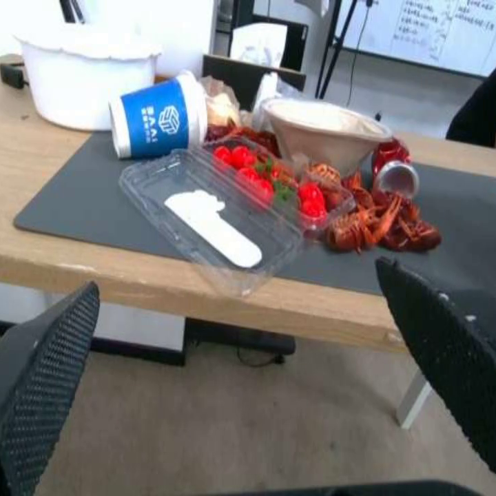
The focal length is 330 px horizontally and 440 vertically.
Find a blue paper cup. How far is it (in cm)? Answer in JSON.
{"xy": [158, 119], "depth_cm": 42.0}
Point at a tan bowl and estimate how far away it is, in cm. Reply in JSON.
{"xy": [318, 131], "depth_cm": 42.4}
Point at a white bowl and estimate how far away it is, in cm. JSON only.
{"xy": [80, 66], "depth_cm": 44.0}
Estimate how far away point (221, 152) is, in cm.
44.3
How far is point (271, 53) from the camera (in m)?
0.731
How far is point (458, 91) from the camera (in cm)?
272.5
